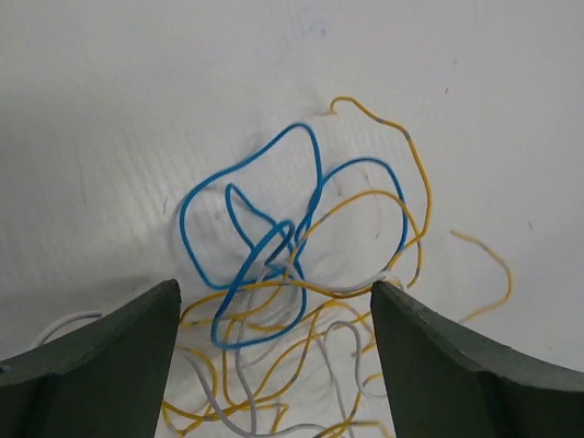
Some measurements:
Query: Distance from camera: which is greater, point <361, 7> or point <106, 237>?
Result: Point <361, 7>.
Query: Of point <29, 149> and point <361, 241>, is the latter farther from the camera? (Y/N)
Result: Y.
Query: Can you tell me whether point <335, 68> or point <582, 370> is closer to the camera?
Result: Point <335, 68>.
